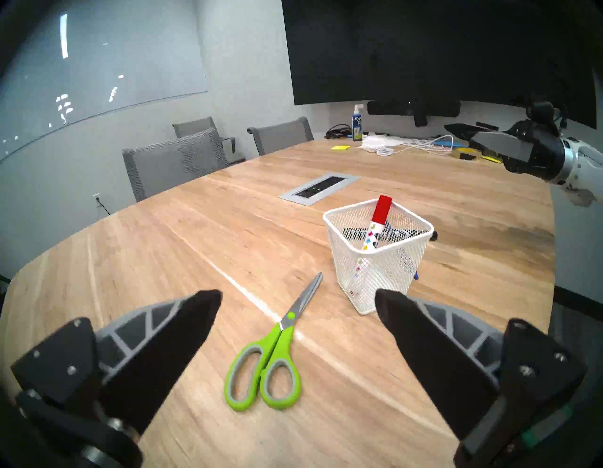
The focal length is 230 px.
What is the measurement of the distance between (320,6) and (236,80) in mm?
1171

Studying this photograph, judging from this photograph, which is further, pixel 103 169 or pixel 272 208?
pixel 103 169

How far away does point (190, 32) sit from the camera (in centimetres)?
199.3

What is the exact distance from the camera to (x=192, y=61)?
2126mm

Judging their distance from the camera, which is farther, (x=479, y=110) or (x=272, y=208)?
(x=479, y=110)

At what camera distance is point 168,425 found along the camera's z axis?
0.18 metres

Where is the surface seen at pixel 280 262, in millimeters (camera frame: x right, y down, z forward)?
(-33, 51, 389)

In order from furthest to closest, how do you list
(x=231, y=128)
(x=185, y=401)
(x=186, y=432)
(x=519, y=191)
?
(x=231, y=128) > (x=519, y=191) > (x=185, y=401) > (x=186, y=432)

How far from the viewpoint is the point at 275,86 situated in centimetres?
171.0

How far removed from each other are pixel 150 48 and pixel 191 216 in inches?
94.78

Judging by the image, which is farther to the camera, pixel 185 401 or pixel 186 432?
pixel 185 401

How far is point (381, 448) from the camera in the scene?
0.16m

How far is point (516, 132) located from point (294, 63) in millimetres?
1468

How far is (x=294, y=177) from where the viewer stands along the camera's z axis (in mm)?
777

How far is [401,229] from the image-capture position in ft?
0.92

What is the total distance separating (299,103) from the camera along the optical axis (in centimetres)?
148.4

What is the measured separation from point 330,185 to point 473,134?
424 mm

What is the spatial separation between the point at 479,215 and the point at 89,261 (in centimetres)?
88.2

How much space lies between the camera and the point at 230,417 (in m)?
0.19

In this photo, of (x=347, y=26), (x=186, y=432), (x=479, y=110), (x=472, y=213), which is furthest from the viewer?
(x=347, y=26)

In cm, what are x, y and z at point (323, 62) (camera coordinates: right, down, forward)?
(13.8, -98.2, 122.4)

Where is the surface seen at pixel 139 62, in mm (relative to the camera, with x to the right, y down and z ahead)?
(-1528, -1613, 1784)

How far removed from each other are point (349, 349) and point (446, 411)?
0.20m
